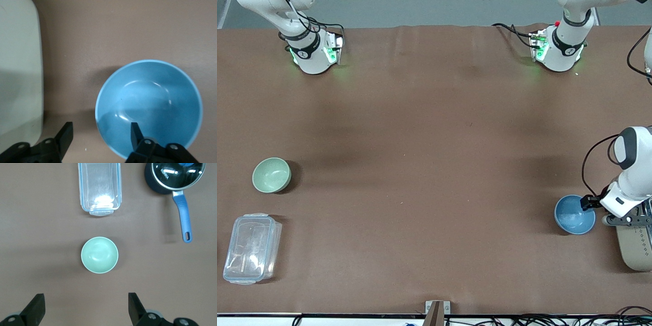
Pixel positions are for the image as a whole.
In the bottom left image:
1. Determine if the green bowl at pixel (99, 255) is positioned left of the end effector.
No
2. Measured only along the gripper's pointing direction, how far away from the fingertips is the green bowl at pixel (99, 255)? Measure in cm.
Around 40.8 centimetres
